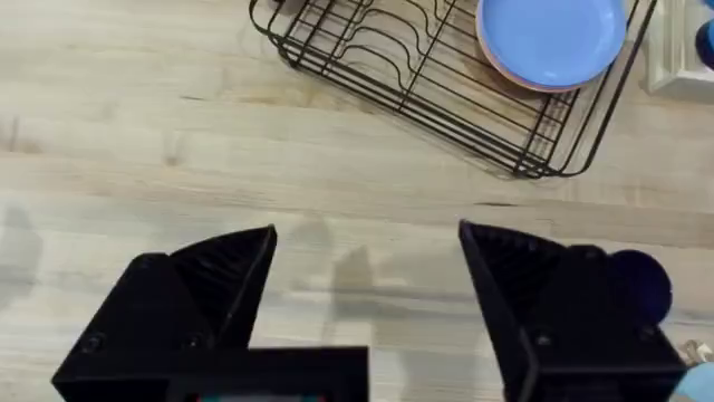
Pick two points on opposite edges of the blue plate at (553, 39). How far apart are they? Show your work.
Actual size ≈ 16.2 cm
Edge pixels: (485, 43), (623, 43)
Apparent size = 623 - 485 = 138 px
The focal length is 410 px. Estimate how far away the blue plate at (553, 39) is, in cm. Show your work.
Distance = focal length · actual size / apparent size = 410 · 16.2 / 138 = 48.1 cm
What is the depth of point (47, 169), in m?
0.502
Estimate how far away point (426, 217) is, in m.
0.502
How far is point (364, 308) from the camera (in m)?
0.481
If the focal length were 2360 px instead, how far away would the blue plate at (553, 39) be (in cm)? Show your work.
Distance = focal length · actual size / apparent size = 2360 · 16.2 / 138 = 277.0 cm
